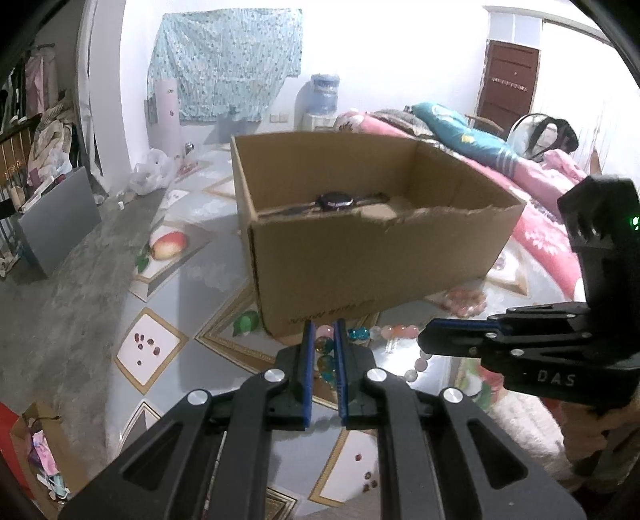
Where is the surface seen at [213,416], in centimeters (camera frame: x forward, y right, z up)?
(6.1, -3.3, -4.6)

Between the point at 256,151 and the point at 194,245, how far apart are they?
0.139 meters

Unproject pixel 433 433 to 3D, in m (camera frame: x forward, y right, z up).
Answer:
(0.061, 0.037, -0.053)

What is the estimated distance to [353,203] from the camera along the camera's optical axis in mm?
348

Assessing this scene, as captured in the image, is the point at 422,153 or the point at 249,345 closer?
the point at 249,345

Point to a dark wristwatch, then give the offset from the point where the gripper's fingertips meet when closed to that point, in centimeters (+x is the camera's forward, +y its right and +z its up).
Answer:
(336, 199), offset (20.7, 2.3, 13.3)

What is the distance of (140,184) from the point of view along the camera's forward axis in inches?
49.13

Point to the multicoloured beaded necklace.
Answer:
[326,362]

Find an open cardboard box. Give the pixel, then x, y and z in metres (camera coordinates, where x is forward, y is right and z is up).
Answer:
[360, 256], at (0.158, 0.026, 0.009)

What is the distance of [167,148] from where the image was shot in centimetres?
152.5

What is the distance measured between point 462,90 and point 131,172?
3.391 m

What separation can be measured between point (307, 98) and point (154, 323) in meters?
2.269

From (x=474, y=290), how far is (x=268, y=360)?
23.6 cm

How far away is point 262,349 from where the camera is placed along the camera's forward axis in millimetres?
184

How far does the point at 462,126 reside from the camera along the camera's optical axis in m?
0.721

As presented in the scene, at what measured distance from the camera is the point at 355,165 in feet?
1.136

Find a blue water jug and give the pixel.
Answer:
(325,93)

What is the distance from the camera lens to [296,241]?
132 mm

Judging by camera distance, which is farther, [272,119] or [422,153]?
[272,119]

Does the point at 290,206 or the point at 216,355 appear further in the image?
the point at 290,206

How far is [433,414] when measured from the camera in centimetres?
6.2
